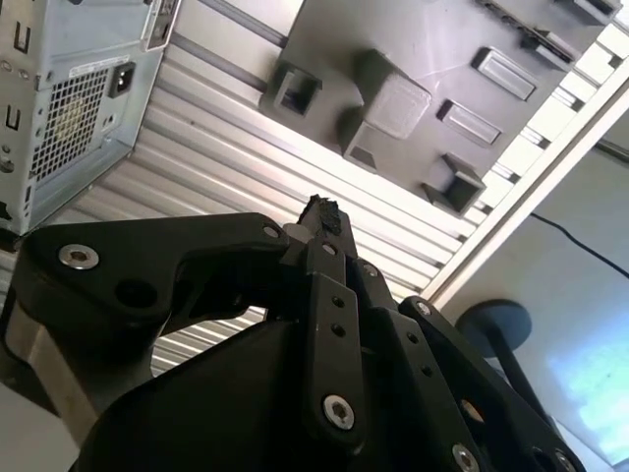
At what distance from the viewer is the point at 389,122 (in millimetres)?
206

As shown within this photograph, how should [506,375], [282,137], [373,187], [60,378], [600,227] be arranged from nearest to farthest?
[60,378] → [282,137] → [373,187] → [600,227] → [506,375]

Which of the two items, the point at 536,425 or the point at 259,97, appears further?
the point at 259,97

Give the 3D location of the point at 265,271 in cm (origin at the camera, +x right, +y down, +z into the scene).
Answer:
(-1.3, 1.0, 10.8)

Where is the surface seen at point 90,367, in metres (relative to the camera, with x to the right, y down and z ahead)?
(-0.037, 0.022, 0.064)

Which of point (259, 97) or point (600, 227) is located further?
point (600, 227)

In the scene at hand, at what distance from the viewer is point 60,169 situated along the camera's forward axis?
0.866 feet

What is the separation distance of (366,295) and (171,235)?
54mm

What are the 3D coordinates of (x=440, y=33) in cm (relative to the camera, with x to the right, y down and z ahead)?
(10.1, -15.9, 30.5)

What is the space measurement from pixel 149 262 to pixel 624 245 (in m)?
1.735

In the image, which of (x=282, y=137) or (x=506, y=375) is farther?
(x=506, y=375)

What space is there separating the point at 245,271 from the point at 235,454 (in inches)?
2.06

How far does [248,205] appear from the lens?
393 millimetres

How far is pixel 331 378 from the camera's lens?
0.068 m

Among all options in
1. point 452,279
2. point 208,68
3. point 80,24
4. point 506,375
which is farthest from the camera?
point 506,375

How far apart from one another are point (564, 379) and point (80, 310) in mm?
2190

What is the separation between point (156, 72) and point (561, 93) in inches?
13.71

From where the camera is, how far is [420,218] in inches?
15.86

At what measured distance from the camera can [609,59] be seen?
0.321 metres

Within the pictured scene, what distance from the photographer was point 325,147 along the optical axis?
1.188 ft

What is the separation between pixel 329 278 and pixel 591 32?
0.340 m

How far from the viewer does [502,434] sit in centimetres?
8.1

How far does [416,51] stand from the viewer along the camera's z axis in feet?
1.025
